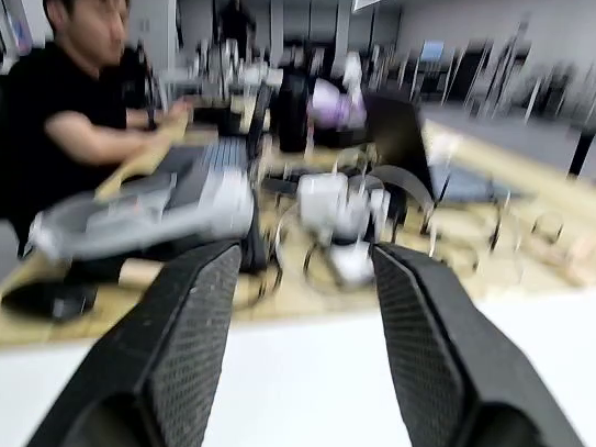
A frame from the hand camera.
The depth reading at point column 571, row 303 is 41.0 cm.
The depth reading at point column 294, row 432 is 27.2 cm.
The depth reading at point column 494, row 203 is 69.8 cm.
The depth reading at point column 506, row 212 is 66.5 cm.
